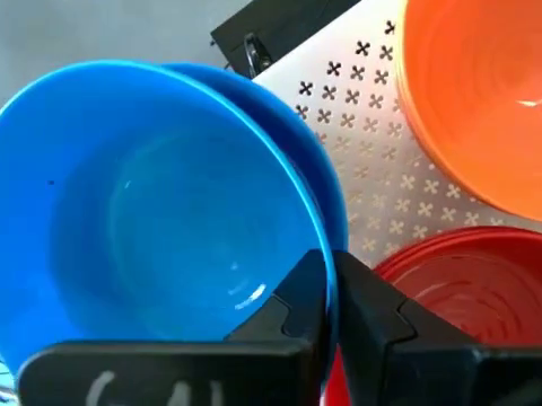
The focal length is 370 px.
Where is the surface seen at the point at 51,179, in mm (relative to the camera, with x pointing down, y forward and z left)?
(-8, 136, 78)

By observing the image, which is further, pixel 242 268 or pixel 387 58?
pixel 387 58

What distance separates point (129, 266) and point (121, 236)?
0.013 meters

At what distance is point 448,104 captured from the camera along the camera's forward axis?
0.149 m

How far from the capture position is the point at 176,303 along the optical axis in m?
0.149

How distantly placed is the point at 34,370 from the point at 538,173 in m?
0.167

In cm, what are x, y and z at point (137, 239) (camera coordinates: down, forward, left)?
(1.5, 15.0, 5.3)

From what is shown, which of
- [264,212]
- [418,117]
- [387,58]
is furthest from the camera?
[387,58]

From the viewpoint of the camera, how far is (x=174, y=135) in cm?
13.5

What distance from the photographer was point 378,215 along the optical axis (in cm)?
18.0

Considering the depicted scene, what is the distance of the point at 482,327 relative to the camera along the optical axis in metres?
0.162

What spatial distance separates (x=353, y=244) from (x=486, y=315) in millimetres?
69

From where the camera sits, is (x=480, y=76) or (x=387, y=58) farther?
(x=387, y=58)

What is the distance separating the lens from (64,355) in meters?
0.035

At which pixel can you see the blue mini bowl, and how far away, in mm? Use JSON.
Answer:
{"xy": [129, 214], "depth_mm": 149}

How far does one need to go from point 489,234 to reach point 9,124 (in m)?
0.160

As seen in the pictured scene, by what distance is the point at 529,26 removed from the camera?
144mm

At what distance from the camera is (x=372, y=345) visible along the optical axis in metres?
0.066
